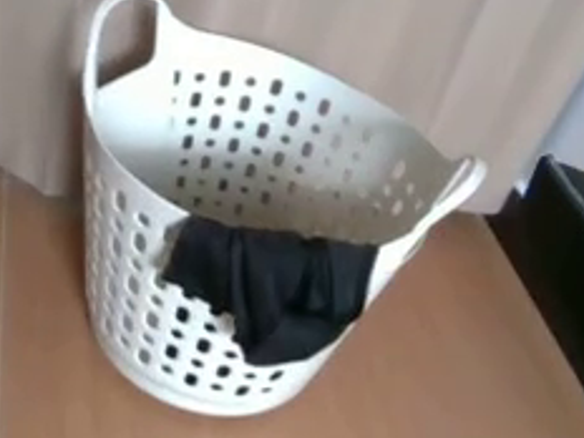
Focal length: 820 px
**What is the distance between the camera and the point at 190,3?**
Approximately 1.084 metres

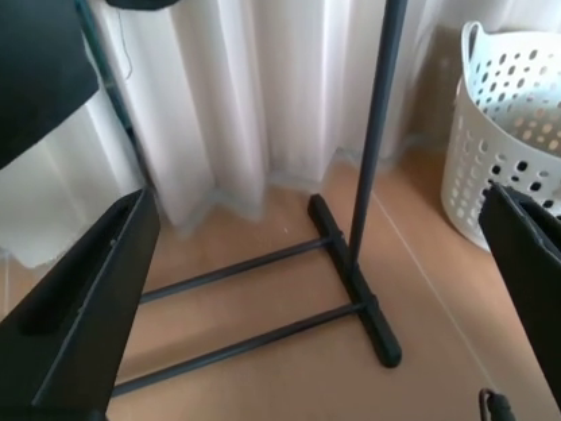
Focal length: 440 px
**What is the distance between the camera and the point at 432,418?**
Approximately 0.768 metres

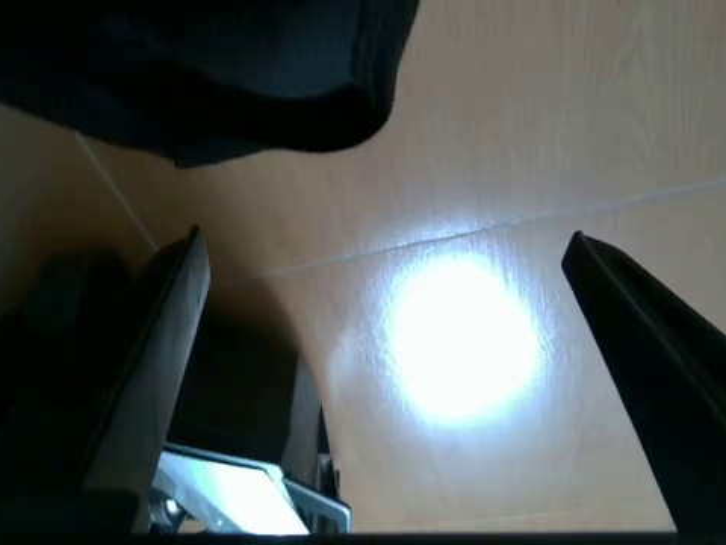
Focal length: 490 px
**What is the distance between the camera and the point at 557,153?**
Approximately 0.524 metres

